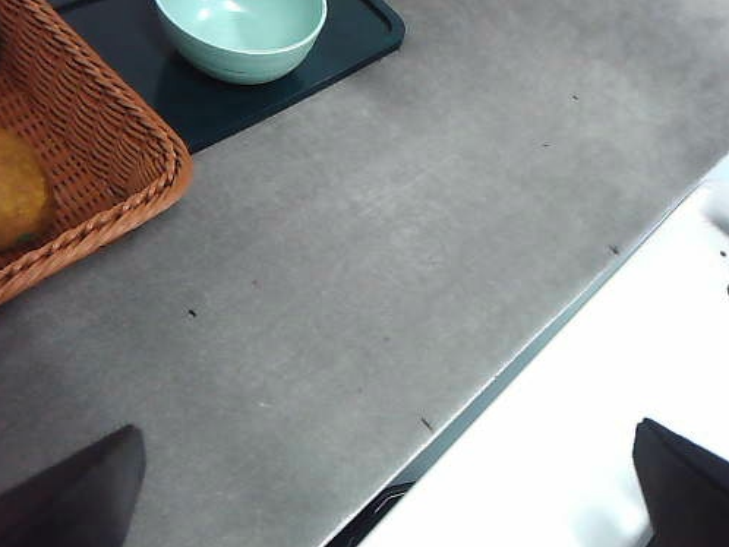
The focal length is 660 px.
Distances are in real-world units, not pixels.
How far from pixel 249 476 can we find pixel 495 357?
177mm

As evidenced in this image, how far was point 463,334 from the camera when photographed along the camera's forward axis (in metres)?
0.445

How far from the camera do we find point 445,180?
51.0 cm

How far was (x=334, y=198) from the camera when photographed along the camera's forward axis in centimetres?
47.8

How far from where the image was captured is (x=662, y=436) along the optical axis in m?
0.108

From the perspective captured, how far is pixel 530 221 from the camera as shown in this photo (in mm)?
509

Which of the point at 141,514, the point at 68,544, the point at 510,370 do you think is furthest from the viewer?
the point at 510,370

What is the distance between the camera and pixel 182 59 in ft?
1.664

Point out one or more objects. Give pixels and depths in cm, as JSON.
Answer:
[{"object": "mint-green bowl", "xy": [237, 5], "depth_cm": 53.1}]

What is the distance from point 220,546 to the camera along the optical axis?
34.8cm

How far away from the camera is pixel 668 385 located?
1.503 ft

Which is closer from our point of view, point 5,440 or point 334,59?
point 5,440

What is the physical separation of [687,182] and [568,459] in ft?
0.975

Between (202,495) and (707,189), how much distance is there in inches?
18.84

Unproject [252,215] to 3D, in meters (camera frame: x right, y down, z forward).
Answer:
(-0.076, -0.039, 0.455)

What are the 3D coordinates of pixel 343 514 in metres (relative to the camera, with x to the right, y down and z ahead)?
(-0.012, 0.134, 0.369)

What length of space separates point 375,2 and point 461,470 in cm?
40.6

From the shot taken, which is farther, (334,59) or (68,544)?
(334,59)
